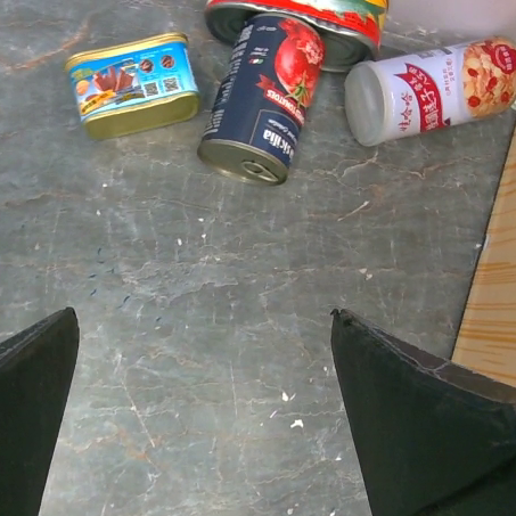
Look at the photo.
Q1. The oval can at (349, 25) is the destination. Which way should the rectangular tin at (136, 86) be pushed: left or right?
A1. Right

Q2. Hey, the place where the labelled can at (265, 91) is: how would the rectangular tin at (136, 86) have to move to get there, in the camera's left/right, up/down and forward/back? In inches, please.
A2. Right 4 in / down 0 in / back 1 in

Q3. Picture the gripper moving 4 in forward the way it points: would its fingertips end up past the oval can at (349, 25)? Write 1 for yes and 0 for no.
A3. 0

